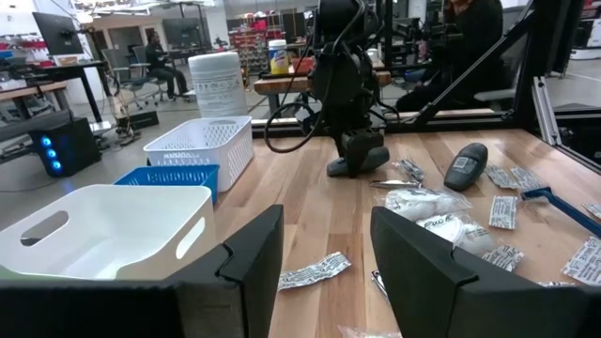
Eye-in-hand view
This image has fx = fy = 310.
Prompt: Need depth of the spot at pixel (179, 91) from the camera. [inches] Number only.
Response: 147.3

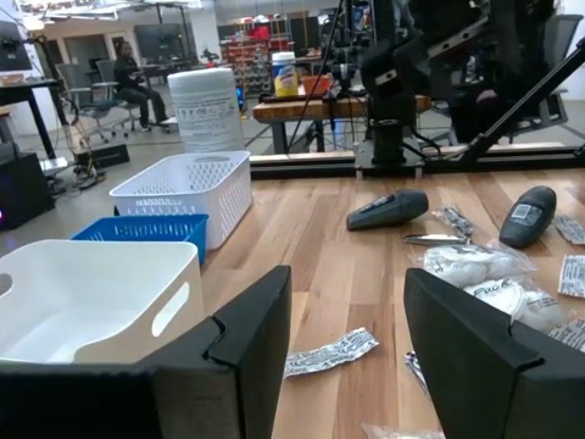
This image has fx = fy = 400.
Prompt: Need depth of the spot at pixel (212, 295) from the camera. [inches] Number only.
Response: 16.4

